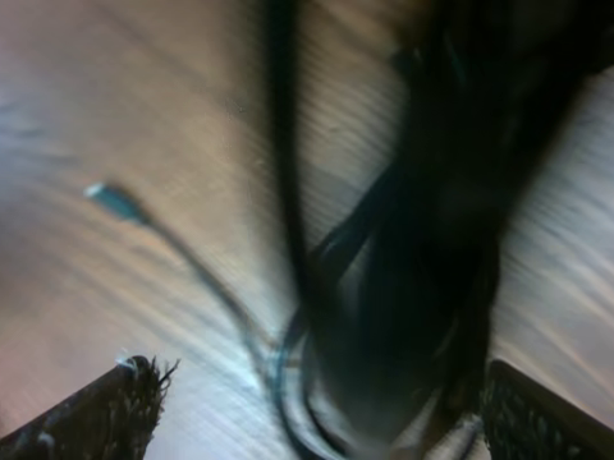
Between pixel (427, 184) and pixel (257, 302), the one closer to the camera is pixel (427, 184).
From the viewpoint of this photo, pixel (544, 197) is 0.183 m away.
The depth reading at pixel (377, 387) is 0.210 m.
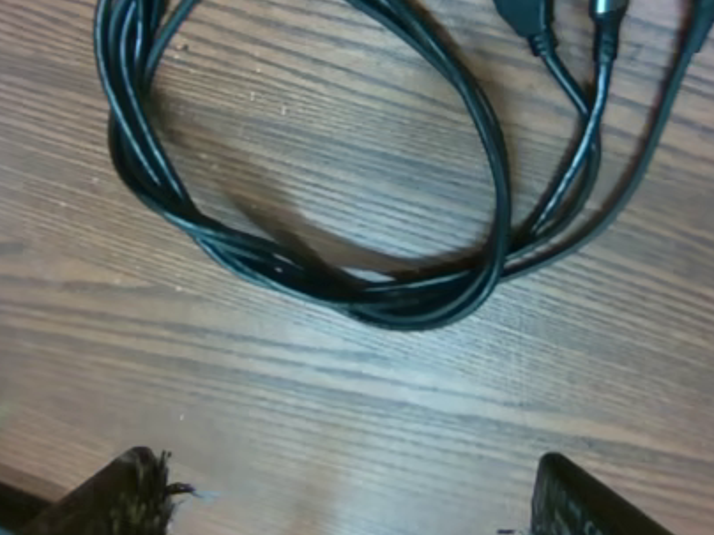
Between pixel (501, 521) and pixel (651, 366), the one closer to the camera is pixel (651, 366).
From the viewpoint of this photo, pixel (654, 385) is 0.227 m away.
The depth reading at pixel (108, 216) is 0.255 m.
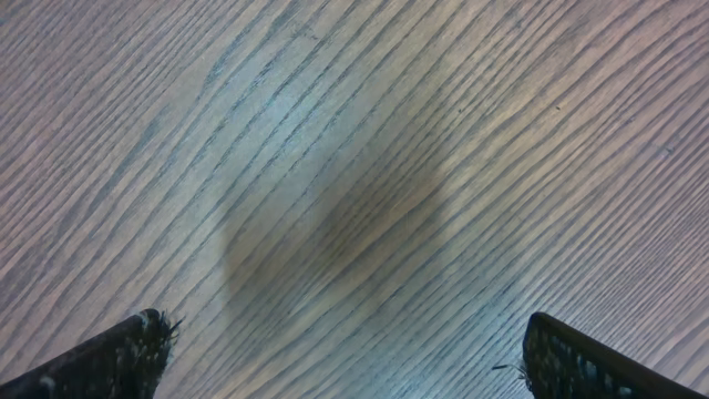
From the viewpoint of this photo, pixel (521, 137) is 0.188 m away.
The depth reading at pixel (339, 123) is 0.184 m.
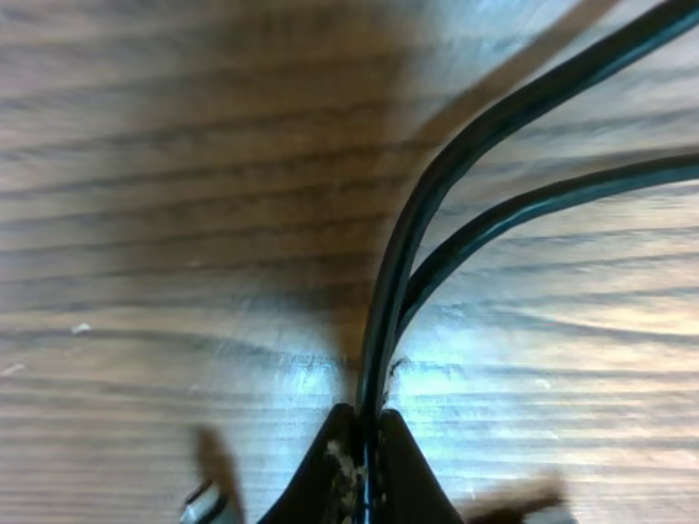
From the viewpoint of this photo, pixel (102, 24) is 0.077 m away.
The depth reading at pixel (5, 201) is 0.090 m.
